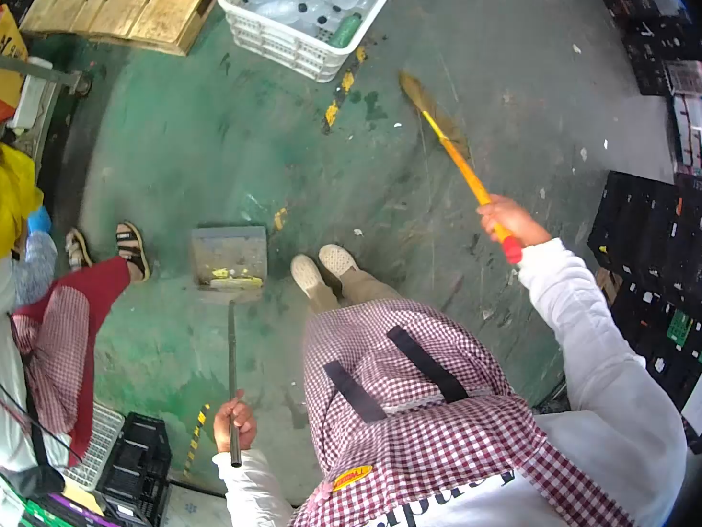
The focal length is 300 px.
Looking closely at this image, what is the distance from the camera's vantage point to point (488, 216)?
46.2cm

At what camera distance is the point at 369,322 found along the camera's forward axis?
64.3 cm

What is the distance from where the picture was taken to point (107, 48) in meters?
0.59

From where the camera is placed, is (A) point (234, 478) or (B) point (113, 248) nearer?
(A) point (234, 478)

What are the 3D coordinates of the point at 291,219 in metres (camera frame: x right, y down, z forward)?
(-0.206, -0.152, 1.013)

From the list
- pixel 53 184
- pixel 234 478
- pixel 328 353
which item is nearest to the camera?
pixel 234 478

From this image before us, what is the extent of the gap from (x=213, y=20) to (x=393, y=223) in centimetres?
101.1

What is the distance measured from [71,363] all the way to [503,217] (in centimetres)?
84.7

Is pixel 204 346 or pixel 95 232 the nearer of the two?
pixel 95 232

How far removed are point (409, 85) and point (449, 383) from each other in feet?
3.06

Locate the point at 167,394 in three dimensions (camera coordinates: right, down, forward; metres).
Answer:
(-0.804, 0.617, 1.057)

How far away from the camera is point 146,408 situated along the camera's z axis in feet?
3.44

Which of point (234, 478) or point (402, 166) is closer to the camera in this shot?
point (234, 478)

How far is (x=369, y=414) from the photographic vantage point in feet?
1.28

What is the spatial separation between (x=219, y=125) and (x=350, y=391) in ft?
2.86

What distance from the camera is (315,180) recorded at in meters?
0.99

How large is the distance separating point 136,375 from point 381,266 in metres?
1.19

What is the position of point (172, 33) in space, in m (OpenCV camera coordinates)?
(-0.519, -0.718, 0.577)

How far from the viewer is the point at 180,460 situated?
1.16 metres

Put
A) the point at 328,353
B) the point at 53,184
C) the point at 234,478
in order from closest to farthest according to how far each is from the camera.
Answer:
1. the point at 234,478
2. the point at 328,353
3. the point at 53,184

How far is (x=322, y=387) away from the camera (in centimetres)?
51.2

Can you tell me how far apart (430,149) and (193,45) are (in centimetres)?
94.5

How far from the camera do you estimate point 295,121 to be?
90.2cm
